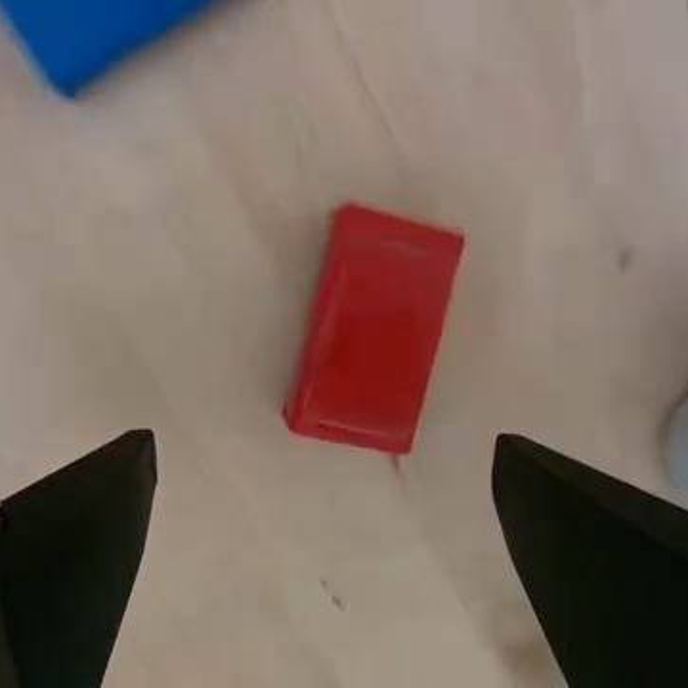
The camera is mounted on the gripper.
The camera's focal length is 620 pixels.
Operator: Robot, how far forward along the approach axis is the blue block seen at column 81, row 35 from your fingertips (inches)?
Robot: 2.9 in
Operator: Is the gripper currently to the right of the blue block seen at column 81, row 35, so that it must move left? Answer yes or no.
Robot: Yes
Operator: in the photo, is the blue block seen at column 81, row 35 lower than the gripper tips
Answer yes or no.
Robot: No
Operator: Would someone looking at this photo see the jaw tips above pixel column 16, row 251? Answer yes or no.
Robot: No
